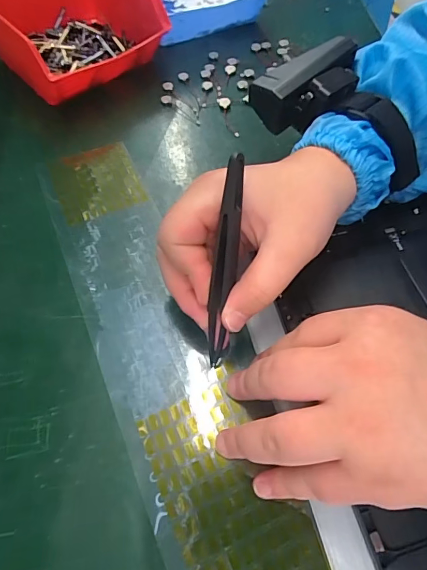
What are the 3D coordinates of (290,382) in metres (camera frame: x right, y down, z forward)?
(0.032, 0.040, 0.175)

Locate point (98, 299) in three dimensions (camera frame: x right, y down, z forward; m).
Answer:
(-0.071, 0.008, 0.257)

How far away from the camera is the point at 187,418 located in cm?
22.1

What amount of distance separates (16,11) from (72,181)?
7.80 inches

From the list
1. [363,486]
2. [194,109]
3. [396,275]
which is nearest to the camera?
[363,486]

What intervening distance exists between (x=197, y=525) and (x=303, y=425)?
2.99 inches

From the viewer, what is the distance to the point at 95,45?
38.1 centimetres

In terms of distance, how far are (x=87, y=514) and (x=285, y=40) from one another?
1.394 feet

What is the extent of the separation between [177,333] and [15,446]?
0.327 feet

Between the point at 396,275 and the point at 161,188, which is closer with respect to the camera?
the point at 396,275

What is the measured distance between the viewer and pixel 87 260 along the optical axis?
0.271 metres

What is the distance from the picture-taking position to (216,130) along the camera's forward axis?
13.27 inches

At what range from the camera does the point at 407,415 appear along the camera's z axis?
0.151 metres

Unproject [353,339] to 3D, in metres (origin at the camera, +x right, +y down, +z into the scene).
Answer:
(0.056, 0.022, 0.167)

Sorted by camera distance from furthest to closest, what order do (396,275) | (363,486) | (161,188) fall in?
(161,188) > (396,275) > (363,486)

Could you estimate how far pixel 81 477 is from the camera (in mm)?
208

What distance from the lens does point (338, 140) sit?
0.742 feet

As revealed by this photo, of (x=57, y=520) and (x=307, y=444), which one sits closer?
(x=307, y=444)

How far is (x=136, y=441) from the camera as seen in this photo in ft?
0.707

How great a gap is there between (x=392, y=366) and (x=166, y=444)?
0.119m

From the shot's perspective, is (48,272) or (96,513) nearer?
(96,513)

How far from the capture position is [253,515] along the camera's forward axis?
0.198m

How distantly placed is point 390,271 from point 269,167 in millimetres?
110
